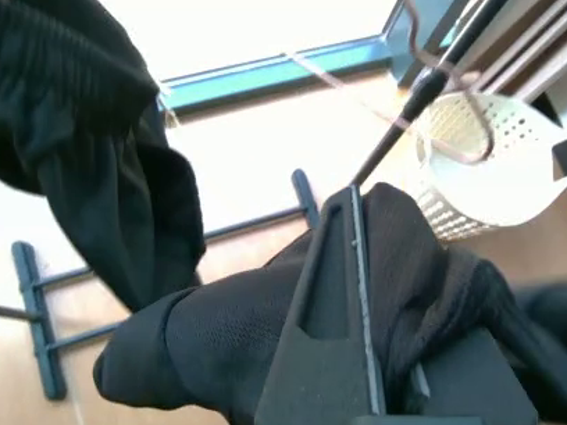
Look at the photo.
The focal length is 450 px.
- depth to point <335, 177>: 1.4 m
- point <324, 143> range from camera: 1.4 m
- point <18, 421> distance to camera: 1.1 m
- depth reading for point <331, 46>: 1.5 m
- point <538, 260> observed depth: 1.4 m
- depth of point <200, 124>: 1.4 m
